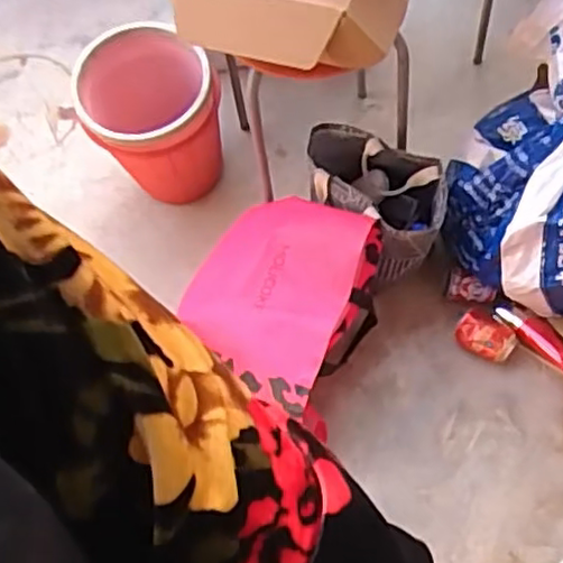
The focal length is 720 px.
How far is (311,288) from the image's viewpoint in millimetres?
1253

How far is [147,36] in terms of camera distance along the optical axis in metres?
1.411

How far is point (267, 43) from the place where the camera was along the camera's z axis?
41.05 inches

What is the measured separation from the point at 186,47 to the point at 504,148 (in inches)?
23.33

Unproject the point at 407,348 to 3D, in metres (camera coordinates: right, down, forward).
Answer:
(0.247, 0.131, 1.375)

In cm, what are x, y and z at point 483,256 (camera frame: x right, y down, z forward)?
(36.3, -4.4, 127.0)

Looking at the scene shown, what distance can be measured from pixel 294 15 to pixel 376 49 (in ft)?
0.393

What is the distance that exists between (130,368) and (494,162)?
1135mm

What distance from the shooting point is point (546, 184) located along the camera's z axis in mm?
1165

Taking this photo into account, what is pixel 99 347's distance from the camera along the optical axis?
0.193 m

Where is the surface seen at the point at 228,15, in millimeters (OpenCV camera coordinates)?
(-67, -355, 1051)

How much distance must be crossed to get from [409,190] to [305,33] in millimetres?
419

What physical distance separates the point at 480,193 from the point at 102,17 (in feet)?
3.614

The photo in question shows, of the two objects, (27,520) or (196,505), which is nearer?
(27,520)

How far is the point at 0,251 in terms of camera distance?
0.181m

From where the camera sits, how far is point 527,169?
1180mm

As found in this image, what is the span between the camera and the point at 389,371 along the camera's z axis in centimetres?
135.3

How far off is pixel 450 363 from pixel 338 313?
0.893ft

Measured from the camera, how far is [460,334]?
1.323 metres
